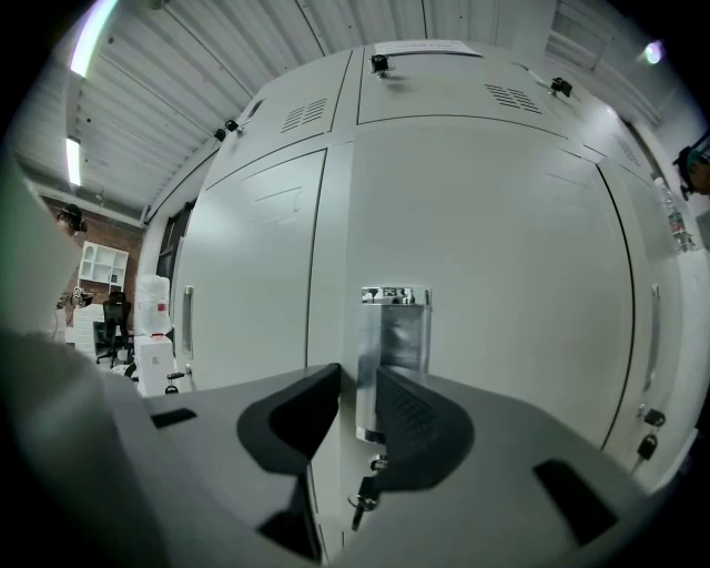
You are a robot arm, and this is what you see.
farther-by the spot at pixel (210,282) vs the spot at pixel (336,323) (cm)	5.4
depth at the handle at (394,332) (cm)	10.1
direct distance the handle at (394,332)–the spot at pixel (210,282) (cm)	22.2
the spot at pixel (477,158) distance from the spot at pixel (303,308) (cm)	19.0
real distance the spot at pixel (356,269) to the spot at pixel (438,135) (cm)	14.5
